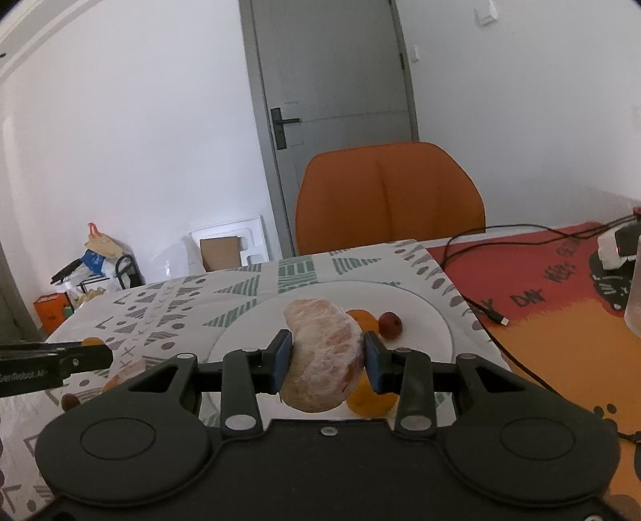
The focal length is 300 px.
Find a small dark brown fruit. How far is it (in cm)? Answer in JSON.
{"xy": [390, 326], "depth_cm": 27.1}
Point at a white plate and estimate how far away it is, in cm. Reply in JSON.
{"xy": [426, 332], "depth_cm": 25.2}
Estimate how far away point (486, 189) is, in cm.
104.8
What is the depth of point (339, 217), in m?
0.716
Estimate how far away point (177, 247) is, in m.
1.569
